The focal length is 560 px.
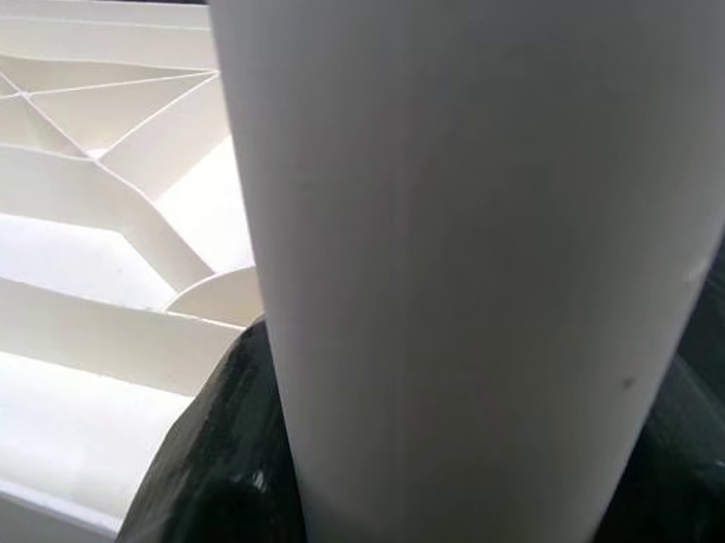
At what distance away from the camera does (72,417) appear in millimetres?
152

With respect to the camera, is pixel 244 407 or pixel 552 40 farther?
pixel 244 407

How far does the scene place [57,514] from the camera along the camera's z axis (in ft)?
0.347

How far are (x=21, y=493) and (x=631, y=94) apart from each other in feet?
0.392

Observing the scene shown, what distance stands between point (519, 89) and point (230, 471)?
1.76 inches

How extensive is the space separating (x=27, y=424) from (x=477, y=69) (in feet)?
0.513

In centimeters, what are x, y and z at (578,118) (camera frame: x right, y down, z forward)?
(1.7, -1.2, 4.3)

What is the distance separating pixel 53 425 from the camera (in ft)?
0.494

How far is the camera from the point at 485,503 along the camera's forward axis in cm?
5.5

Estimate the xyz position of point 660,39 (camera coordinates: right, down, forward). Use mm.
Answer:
(22, -17, 40)

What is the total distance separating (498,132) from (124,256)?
0.179 metres

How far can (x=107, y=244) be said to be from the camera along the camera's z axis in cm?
20.2

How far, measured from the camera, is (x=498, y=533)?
57mm

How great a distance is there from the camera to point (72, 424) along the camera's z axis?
0.150 metres

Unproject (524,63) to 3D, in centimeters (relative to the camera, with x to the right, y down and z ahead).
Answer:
(1.2, -1.6, 4.1)

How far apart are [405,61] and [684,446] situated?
0.046 metres

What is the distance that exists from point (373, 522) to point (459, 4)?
0.166 ft

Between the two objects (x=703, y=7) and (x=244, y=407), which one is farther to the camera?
(x=244, y=407)

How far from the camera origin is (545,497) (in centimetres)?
5.5

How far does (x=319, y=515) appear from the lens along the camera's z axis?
6.4 cm
